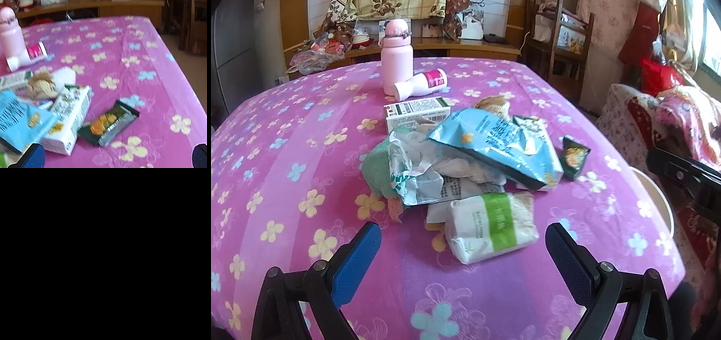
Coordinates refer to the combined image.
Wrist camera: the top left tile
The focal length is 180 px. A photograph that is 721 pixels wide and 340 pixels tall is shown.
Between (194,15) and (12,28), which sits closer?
(12,28)

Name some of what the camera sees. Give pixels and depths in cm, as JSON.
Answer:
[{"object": "milk carton", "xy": [72, 121], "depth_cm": 23.7}]

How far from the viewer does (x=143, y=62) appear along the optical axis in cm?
42.4

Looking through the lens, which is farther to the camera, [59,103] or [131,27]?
[131,27]

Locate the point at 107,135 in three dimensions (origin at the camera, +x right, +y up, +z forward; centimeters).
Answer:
(0.5, -7.2, 23.7)

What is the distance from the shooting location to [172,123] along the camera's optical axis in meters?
0.27

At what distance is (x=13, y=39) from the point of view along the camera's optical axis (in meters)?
0.42

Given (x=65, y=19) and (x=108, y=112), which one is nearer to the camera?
(x=108, y=112)

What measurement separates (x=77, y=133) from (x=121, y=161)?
0.07m

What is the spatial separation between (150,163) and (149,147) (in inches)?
1.02

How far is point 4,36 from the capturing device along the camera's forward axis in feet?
1.33

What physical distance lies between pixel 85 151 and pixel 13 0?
5.162 feet

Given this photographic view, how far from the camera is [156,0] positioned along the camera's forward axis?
1.34 metres

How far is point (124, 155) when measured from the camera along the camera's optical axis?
229mm

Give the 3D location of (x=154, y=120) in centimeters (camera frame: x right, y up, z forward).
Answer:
(8.4, -5.9, 27.4)

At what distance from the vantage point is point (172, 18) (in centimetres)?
153.8

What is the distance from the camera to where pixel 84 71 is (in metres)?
0.41

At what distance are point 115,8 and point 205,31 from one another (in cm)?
74.5
